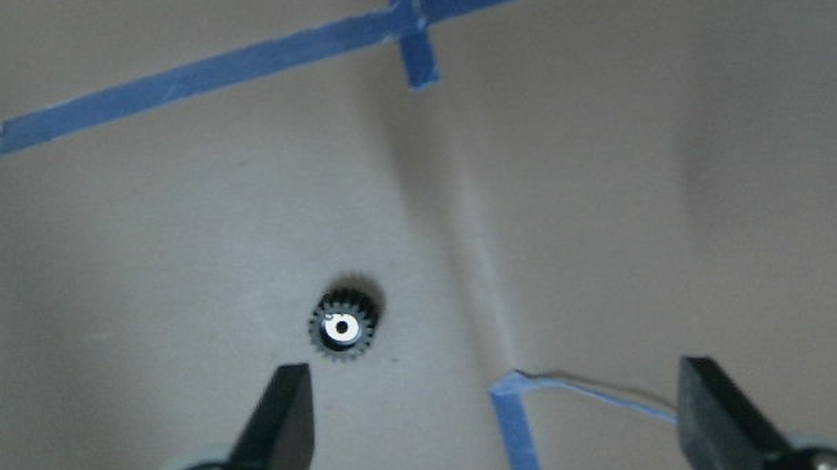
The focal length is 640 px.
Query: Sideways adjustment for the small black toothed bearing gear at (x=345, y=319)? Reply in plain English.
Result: For the fingers to line up with the small black toothed bearing gear at (x=345, y=319), the hand should shift 4.4 centimeters to the left.
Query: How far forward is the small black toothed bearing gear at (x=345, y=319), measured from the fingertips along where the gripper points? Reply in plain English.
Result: The remaining forward travel before the fingers are even with the small black toothed bearing gear at (x=345, y=319) is 5.1 centimeters.
